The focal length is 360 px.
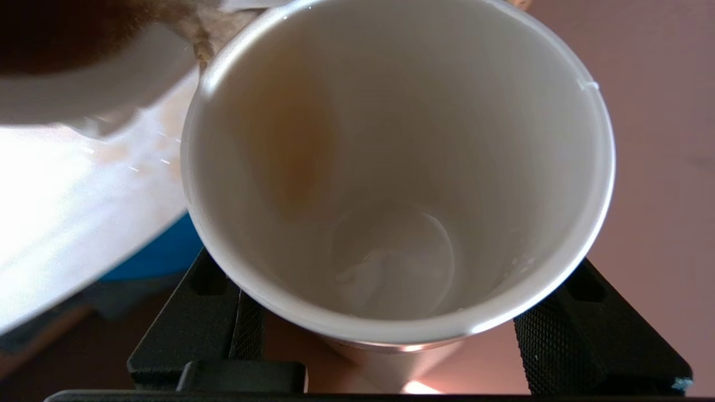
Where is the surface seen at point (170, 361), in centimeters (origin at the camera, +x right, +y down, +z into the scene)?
(-3.4, 2.8, 6.4)

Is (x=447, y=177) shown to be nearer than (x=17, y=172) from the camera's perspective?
Yes

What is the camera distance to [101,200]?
22.0 centimetres

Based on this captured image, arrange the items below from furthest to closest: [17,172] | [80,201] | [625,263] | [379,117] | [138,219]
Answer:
[625,263]
[138,219]
[80,201]
[17,172]
[379,117]

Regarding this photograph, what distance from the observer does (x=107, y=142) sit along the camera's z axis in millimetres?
203

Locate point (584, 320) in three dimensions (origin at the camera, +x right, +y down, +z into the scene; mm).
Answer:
(43, 23, 68)

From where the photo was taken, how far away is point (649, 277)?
38.3 centimetres

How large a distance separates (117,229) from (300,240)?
0.192 m

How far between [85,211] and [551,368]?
0.249 metres

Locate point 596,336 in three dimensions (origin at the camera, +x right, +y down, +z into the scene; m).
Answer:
(0.044, 0.025, 0.065)

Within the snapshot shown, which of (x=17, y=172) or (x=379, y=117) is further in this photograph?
(x=17, y=172)

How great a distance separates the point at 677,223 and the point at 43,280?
0.511m

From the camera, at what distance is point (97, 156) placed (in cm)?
20.2

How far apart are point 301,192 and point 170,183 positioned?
0.640 feet

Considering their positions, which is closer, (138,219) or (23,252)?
(23,252)

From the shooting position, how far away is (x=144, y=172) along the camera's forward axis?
23.9 centimetres

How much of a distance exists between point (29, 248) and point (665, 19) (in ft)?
1.480

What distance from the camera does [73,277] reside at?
0.232 meters

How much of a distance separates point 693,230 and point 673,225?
0.049 feet

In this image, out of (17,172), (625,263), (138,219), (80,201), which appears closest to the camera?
(17,172)

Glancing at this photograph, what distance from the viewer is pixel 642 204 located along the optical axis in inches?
13.66

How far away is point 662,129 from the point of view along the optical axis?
0.307 metres

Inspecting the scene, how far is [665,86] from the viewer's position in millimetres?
291
